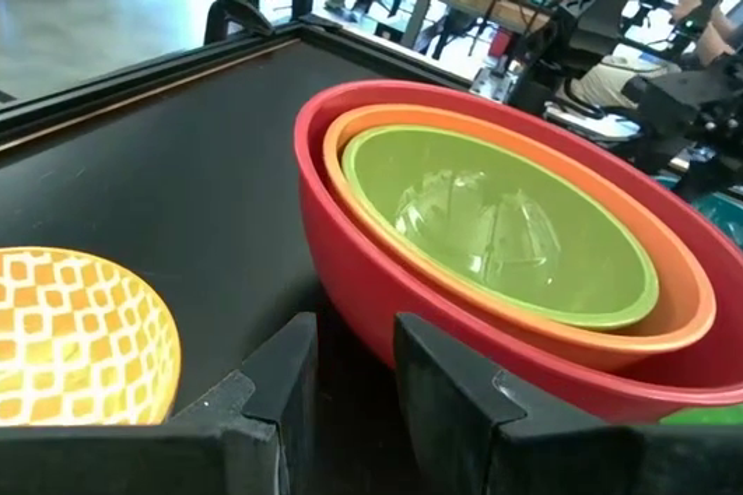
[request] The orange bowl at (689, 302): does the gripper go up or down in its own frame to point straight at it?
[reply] down
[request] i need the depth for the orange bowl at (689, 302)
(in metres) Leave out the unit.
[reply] 0.223
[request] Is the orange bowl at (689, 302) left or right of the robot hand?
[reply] right
